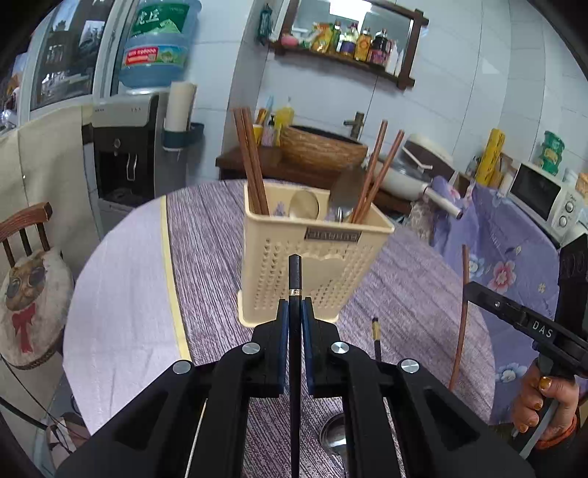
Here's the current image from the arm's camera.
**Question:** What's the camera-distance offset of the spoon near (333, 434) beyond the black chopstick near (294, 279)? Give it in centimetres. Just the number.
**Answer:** 2.1

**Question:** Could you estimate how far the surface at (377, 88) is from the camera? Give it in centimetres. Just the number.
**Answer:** 91.6

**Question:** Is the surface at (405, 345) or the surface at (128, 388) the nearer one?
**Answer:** surface at (128, 388)

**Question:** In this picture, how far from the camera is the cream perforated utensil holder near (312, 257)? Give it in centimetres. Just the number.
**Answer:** 20.1

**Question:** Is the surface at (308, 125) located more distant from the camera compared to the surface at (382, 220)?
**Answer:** Yep

